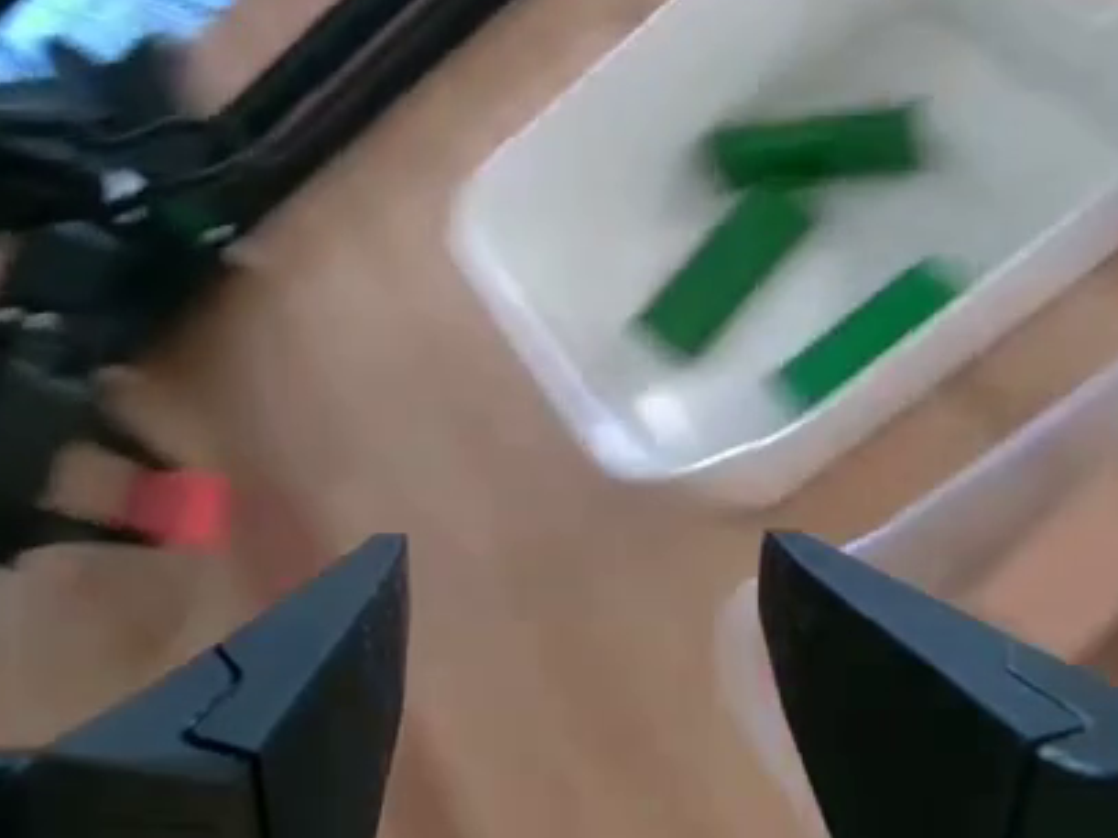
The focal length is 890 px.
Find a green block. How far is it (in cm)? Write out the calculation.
Location: (789, 152)
Edges: (714, 162), (918, 137)
Apparent size = sqrt((918 - 714)**2 + (162 - 137)**2) = 206 px
Physical size ~ 7.1 cm
Distance from the camera = focal length * physical size / apparent size = 890 * 7.1 / 206 = 30.7 cm
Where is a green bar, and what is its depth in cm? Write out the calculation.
Location: (765, 223)
Edges: (664, 341), (790, 196)
Apparent size = sqrt((790 - 664)**2 + (341 - 196)**2) = 192 px
Physical size ~ 6.9 cm
Distance from the camera = focal length * physical size / apparent size = 890 * 6.9 / 192 = 32.0 cm
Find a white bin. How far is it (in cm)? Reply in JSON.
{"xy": [844, 15], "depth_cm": 34.0}
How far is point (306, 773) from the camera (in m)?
0.067
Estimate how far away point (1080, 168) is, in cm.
28.9
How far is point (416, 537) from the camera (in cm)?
37.1
